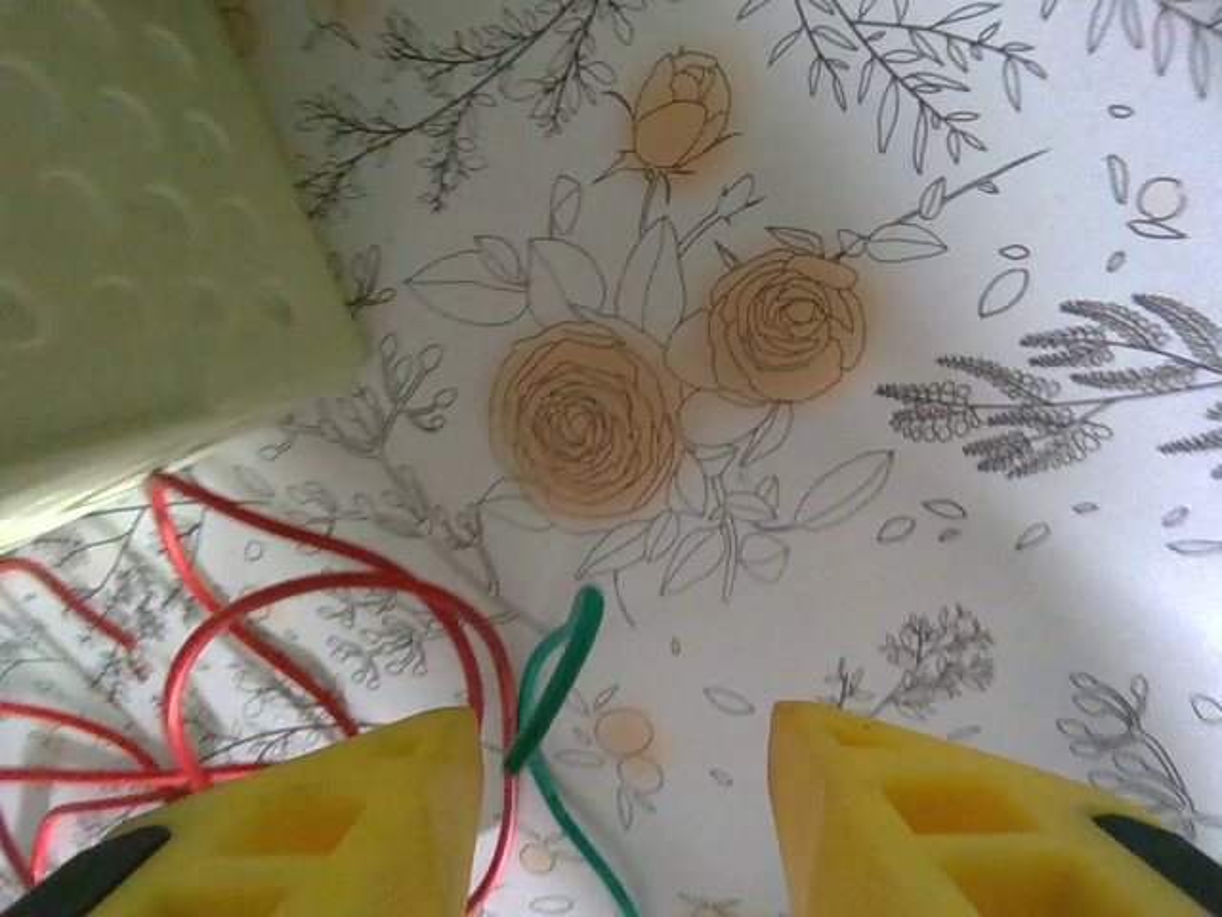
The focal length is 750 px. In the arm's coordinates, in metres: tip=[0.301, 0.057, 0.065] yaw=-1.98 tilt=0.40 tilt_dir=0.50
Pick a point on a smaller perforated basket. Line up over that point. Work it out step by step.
Smaller perforated basket: at (172, 306)
Going straight down, the gripper lands at: (709, 593)
Gap right in the picture ≈ -0.066 m
Gap up in the picture ≈ 0.055 m
Picture right, in the arm's axes = (cos(yaw), sin(yaw)) = (cos(-1.98), sin(-1.98)) = (-0.398, -0.917)
Picture up, in the arm's axes = (-sin(yaw), cos(yaw)) = (0.917, -0.398)
Move = gap right · picture right + gap up · picture up = -0.066 · (-0.398, -0.917) + 0.055 · (0.917, -0.398) = (0.077, 0.039) m
Goal = tip + move = (0.301, 0.057) + (0.077, 0.039) = (0.378, 0.096) m
Distance to move = √(0.077² + 0.039²) = 0.086 m
Lined up already (within 0.02 m)? 0.086 ≥ 0.02, so no
